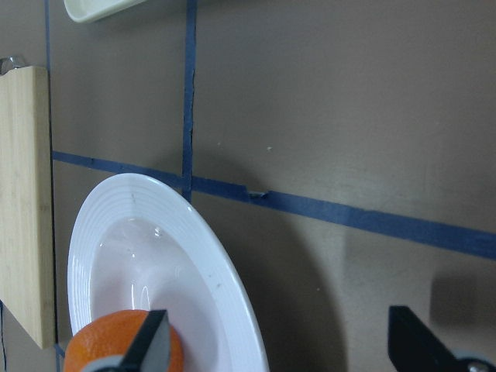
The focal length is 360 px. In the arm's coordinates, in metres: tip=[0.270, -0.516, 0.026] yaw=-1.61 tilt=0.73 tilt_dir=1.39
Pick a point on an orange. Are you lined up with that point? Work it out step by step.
Orange: pixel (107, 336)
Going straight down, the gripper lands at: (314, 297)
Error right in the picture ≈ -0.119 m
Error up in the picture ≈ -0.036 m
Picture right, in the arm's axes = (cos(yaw), sin(yaw)) = (cos(-1.61), sin(-1.61)) = (-0.039, -0.999)
Picture up, in the arm's axes = (-sin(yaw), cos(yaw)) = (0.999, -0.039)
Move = error right × picture right + error up × picture up = -0.119 × (-0.039, -0.999) + (-0.036) × (0.999, -0.039) = (-0.031, 0.120) m
Goal = tip + move = (0.270, -0.516) + (-0.031, 0.120) = (0.239, -0.396) m
Length of the move = √((-0.031)² + 0.120²) = 0.124 m
Lined up (within 0.02 m)? 0.124 ≥ 0.02, so no
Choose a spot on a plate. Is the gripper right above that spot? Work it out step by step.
Plate: pixel (145, 252)
Going straight down, the gripper lands at: (314, 297)
Error right in the picture ≈ -0.131 m
Error up in the picture ≈ 0.011 m
Picture right, in the arm's axes = (cos(yaw), sin(yaw)) = (cos(-1.61), sin(-1.61)) = (-0.039, -0.999)
Picture up, in the arm's axes = (-sin(yaw), cos(yaw)) = (0.999, -0.039)
Move = error right × picture right + error up × picture up = -0.131 × (-0.039, -0.999) + 0.011 × (0.999, -0.039) = (0.016, 0.130) m
Goal = tip + move = (0.270, -0.516) + (0.016, 0.130) = (0.286, -0.386) m
Length of the move = √(0.016² + 0.130²) = 0.131 m
Lined up (within 0.02 m)? 0.131 ≥ 0.02, so no
